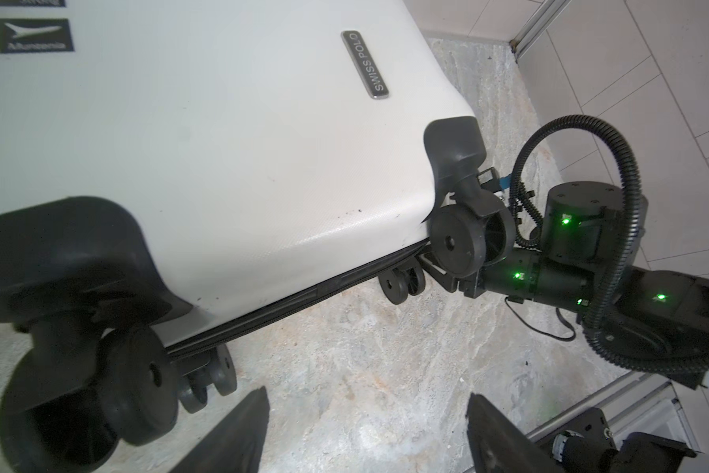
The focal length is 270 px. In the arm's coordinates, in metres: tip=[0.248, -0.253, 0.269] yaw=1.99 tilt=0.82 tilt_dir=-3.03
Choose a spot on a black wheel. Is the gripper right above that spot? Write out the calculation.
Black wheel: pixel (138, 378)
Going straight down, the gripper lands at: (298, 358)
Error right in the picture ~ -0.088 m
Error up in the picture ~ 0.005 m, ignoring height (the point only appears below the landing spot because of the viewpoint)
Picture right, in the arm's axes = (cos(yaw), sin(yaw)) = (cos(1.99), sin(1.99)) = (-0.407, 0.913)
Picture up, in the arm's axes = (-sin(yaw), cos(yaw)) = (-0.913, -0.407)
Move = error right * picture right + error up * picture up = -0.088 * (-0.407, 0.913) + 0.005 * (-0.913, -0.407) = (0.031, -0.082) m
New position = tip + move = (0.248, -0.253) + (0.031, -0.082) = (0.279, -0.335) m
Length of the move = sqrt(0.031**2 + (-0.082)**2) = 0.088 m
Lined up (within 0.02 m)? 0.088 >= 0.02, so no
